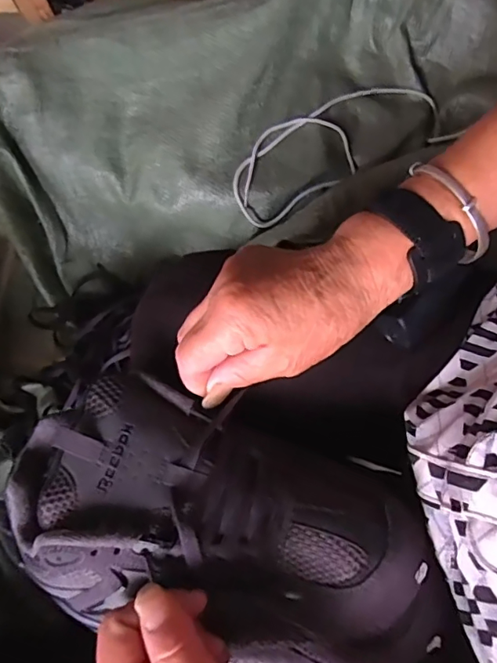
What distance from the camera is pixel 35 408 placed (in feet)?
2.308

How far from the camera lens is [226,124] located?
0.657 meters

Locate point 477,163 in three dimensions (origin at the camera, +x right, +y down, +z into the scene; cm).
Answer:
(12.4, -9.1, 26.3)

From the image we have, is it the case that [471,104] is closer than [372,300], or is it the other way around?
[372,300]

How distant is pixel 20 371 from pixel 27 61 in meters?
0.416

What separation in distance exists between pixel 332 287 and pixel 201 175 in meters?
0.448

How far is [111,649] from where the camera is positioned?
254mm

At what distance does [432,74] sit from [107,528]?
2.356ft

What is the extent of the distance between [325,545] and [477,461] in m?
0.089

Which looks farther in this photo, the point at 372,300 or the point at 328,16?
the point at 328,16

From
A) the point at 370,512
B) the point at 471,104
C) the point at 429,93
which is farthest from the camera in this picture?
the point at 429,93

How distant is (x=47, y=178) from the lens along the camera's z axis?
28.19 inches

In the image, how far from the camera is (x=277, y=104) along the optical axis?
0.680m

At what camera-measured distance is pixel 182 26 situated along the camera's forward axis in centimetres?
68.6

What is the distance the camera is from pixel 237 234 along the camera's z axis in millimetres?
710

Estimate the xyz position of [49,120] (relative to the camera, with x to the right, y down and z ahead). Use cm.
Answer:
(-25.6, -27.7, 68.1)

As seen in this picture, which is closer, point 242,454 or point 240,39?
point 242,454

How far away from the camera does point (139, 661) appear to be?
0.826 ft

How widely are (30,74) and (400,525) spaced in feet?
2.252

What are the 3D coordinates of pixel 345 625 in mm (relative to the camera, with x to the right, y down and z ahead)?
(52, 153, 280)

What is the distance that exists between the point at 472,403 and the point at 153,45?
0.635 m

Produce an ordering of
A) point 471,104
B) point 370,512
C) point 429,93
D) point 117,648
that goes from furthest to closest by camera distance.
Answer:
point 429,93 → point 471,104 → point 370,512 → point 117,648

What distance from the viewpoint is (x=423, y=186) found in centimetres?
27.2
